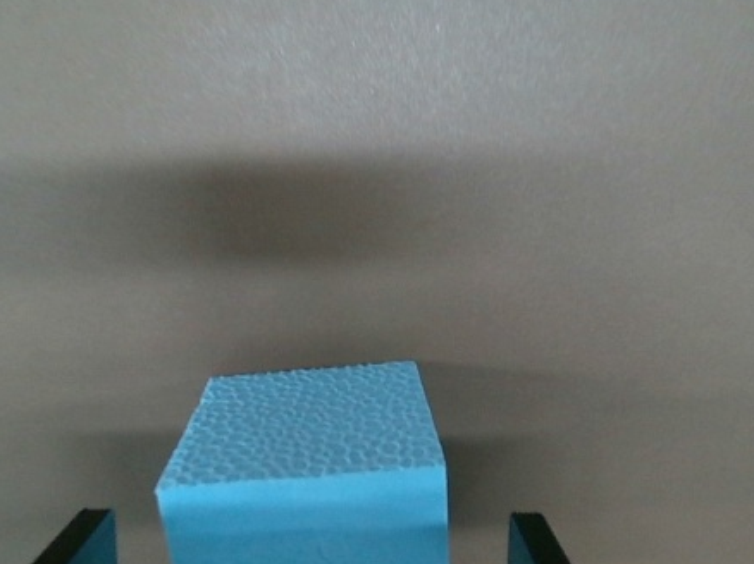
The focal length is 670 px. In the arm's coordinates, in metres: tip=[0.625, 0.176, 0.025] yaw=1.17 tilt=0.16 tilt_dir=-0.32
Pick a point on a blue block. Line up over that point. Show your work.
Blue block: at (309, 525)
Spot straight below the gripper: (314, 525)
Gap right in the image ~ 0.001 m
Gap up in the image ~ 0.019 m
Image right, in the arm's axes = (cos(yaw), sin(yaw)) = (cos(1.17), sin(1.17)) = (0.390, 0.921)
Image up, in the arm's axes = (-sin(yaw), cos(yaw)) = (-0.921, 0.390)
Move = gap right * image right + gap up * image up = 0.001 * (0.390, 0.921) + 0.019 * (-0.921, 0.390) = (-0.017, 0.008) m
New position = tip + move = (0.625, 0.176) + (-0.017, 0.008) = (0.608, 0.184) m
Distance to move = sqrt((-0.017)**2 + 0.008**2) = 0.019 m
Already lined up (within 0.02 m)? 0.019 < 0.02, so yes
